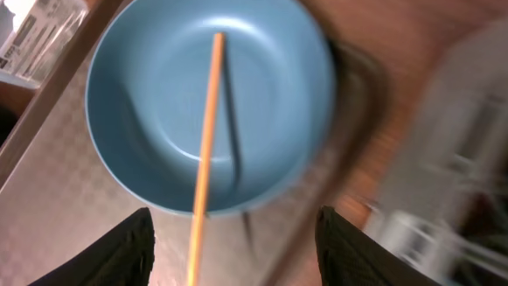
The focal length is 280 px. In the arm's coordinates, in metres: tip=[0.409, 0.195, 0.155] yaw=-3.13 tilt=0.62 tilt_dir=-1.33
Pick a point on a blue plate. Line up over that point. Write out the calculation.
Blue plate: at (149, 66)
Going straight down, the gripper lands at: (252, 202)
Offset right in the image ≈ -0.103 m
Offset up in the image ≈ 0.124 m
Image right, in the arm's axes = (cos(yaw), sin(yaw)) = (cos(-3.13), sin(-3.13)) = (-1.000, -0.012)
Image up, in the arm's axes = (-sin(yaw), cos(yaw)) = (0.012, -1.000)
Move = offset right × image right + offset up × image up = -0.103 × (-1.000, -0.012) + 0.124 × (0.012, -1.000) = (0.104, -0.123) m
Target = tip + move = (0.409, 0.195) + (0.104, -0.123) = (0.513, 0.072) m
Length of the move = √(0.104² + (-0.123)²) = 0.161 m
Already lined up (within 0.02 m)? 0.161 ≥ 0.02, so no
